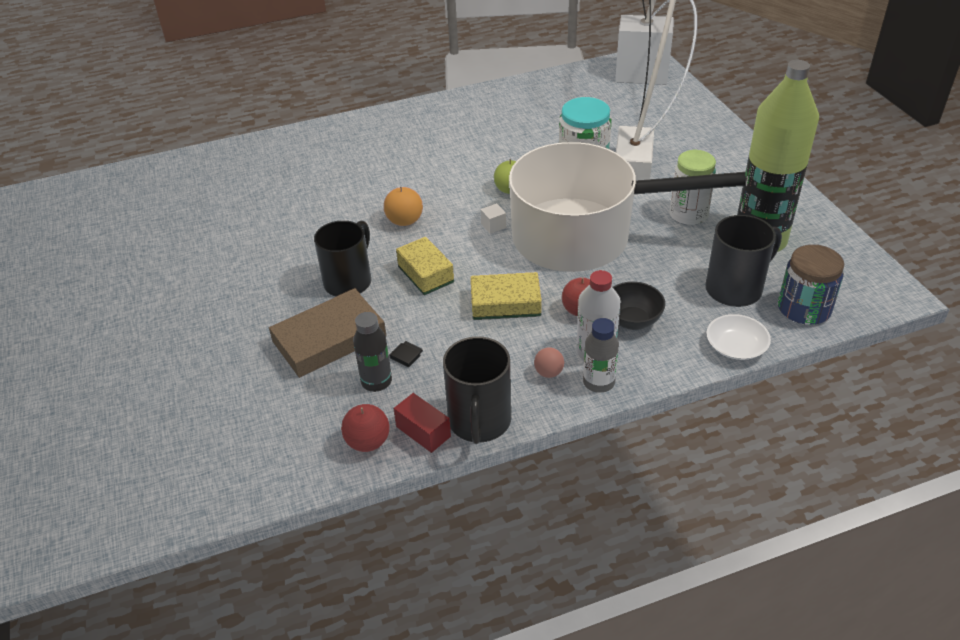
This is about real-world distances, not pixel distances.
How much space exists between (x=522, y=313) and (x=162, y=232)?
656 mm

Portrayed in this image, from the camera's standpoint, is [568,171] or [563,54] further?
[563,54]

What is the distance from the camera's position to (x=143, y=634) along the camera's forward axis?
205.0 centimetres

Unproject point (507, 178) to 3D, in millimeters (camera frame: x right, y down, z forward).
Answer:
(48, -245, 1595)

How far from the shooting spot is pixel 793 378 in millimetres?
2529

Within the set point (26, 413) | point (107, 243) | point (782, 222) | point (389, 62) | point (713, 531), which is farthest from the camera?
point (389, 62)

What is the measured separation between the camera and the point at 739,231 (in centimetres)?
141.0

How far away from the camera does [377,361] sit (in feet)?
4.15

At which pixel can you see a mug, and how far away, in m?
(739, 267), 1.352 m

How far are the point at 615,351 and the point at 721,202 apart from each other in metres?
0.49

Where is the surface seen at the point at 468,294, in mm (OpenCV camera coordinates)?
(-18, -40, 1447)

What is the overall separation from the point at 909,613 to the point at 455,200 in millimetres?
945

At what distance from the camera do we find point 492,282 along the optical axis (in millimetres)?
1415

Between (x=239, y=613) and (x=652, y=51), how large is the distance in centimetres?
150.7

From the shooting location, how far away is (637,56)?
1851 mm

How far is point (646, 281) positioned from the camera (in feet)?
4.77

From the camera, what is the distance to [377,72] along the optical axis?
12.587ft

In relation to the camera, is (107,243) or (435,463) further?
(107,243)
